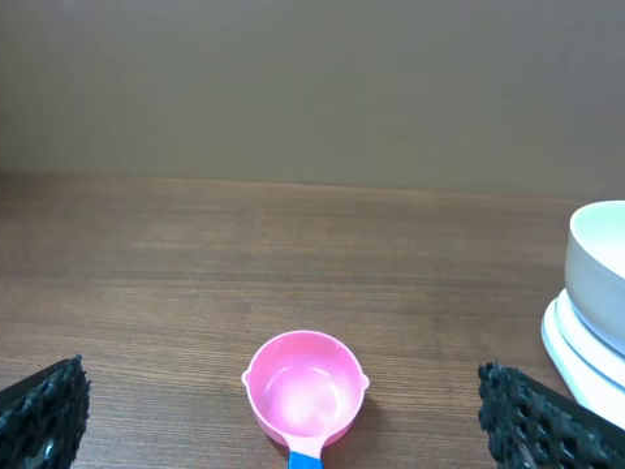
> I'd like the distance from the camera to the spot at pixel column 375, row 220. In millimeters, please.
approximately 530 millimeters
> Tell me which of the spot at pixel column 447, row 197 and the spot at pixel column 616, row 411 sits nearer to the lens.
the spot at pixel column 616, row 411
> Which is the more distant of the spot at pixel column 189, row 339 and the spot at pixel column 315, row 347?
the spot at pixel column 189, row 339
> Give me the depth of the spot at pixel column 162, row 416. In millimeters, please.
approximately 276 millimeters
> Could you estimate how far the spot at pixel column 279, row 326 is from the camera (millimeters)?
approximately 357 millimeters
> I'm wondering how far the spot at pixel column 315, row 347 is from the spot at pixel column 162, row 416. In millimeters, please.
approximately 113 millimeters
